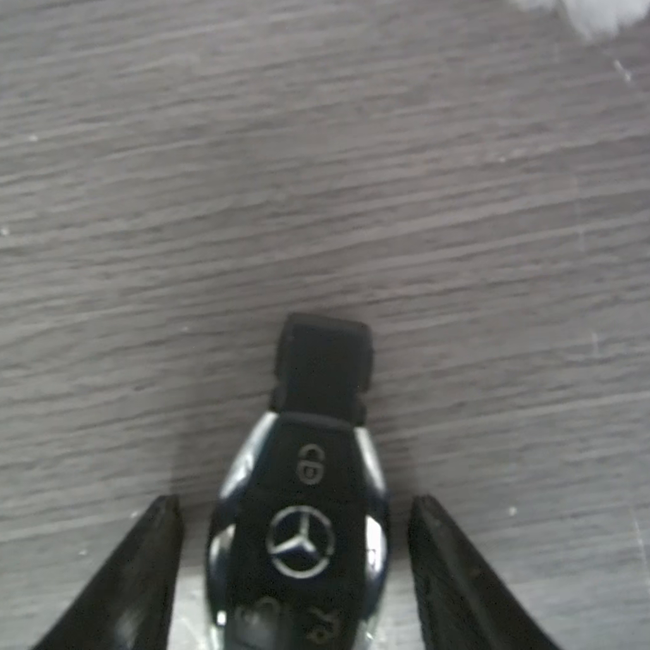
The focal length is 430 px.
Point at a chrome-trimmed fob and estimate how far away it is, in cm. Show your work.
Position in the image: (299, 527)
Edge pixels: (225, 481), (384, 481)
Apparent size = 384 - 225 = 159 px
True size: about 3.1 cm
Depth = focal length * true size / apparent size = 430 * 3.1 / 159 = 8.4 cm
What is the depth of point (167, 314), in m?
0.100
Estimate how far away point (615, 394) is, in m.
0.099
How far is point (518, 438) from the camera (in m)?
0.100
